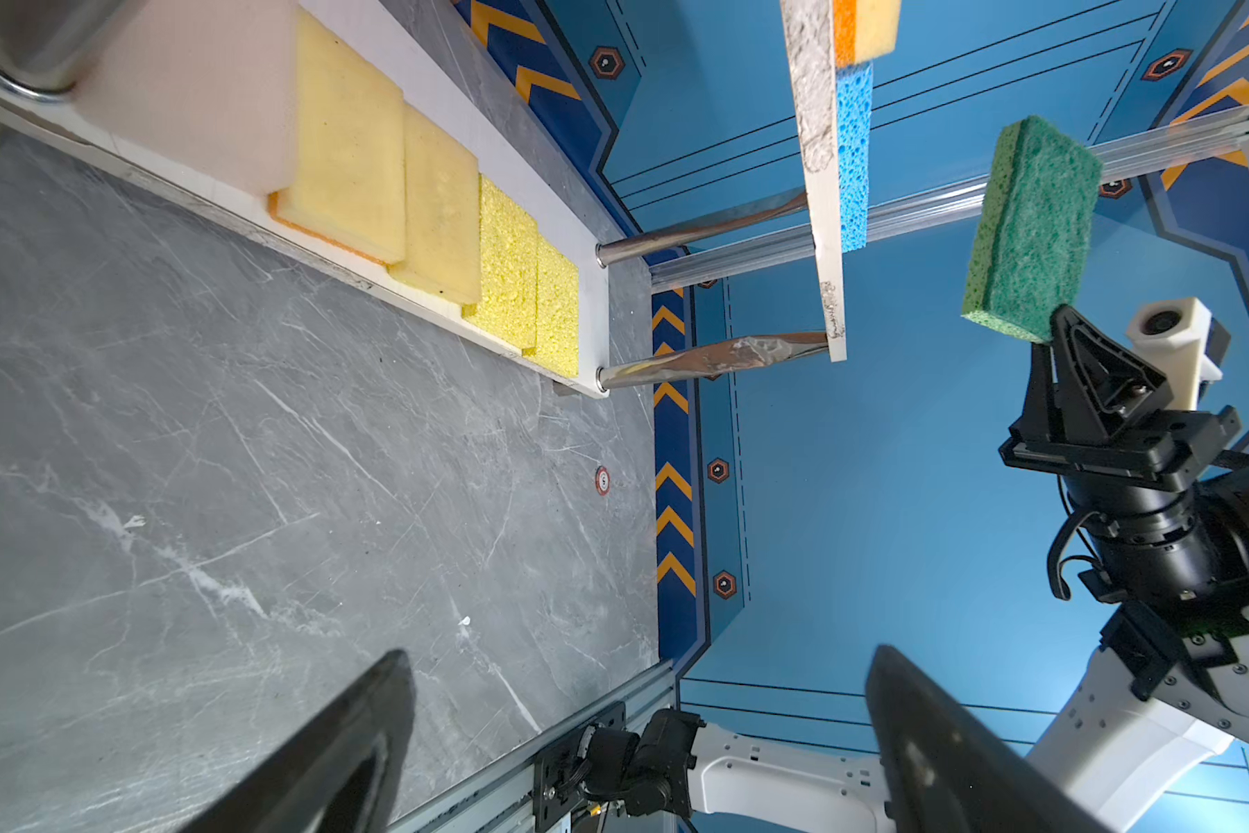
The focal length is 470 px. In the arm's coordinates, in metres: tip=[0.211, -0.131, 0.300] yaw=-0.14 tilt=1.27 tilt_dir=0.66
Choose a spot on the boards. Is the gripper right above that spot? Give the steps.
Boards: at (823, 181)
Going straight down, the gripper lands at: (29, 616)
Offset right in the image ≈ 0.109 m
Offset up in the image ≈ 0.183 m
Image right, in the arm's axes = (cos(yaw), sin(yaw)) = (cos(-0.14), sin(-0.14)) = (0.990, -0.140)
Image up, in the arm's axes = (-sin(yaw), cos(yaw)) = (0.140, 0.990)
Move = offset right * image right + offset up * image up = 0.109 * (0.990, -0.140) + 0.183 * (0.140, 0.990) = (0.134, 0.166) m
Target = tip + move = (0.211, -0.131) + (0.134, 0.166) = (0.345, 0.035) m
Length of the move = sqrt(0.134^2 + 0.166^2) = 0.213 m
Lined up (within 0.02 m)? 0.213 >= 0.02, so no
